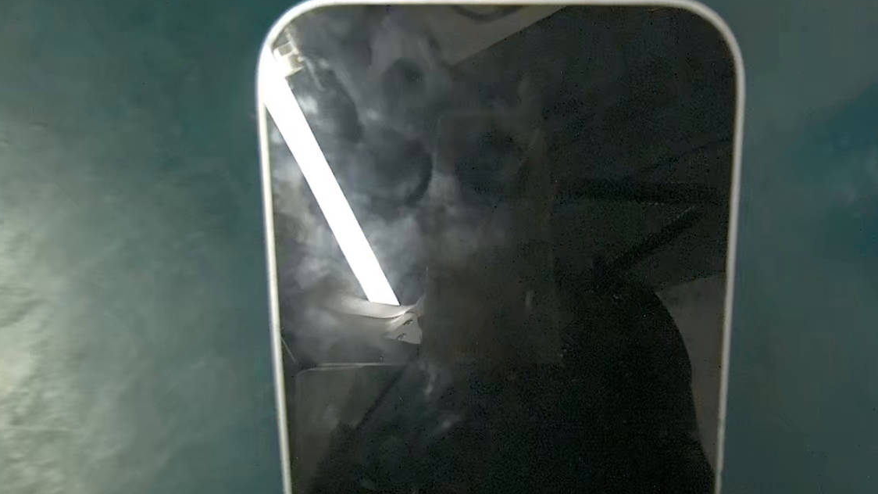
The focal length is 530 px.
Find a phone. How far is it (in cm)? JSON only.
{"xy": [502, 144], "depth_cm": 7.9}
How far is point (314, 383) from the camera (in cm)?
8.2
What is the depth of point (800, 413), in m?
0.236
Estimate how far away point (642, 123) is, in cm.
7.9
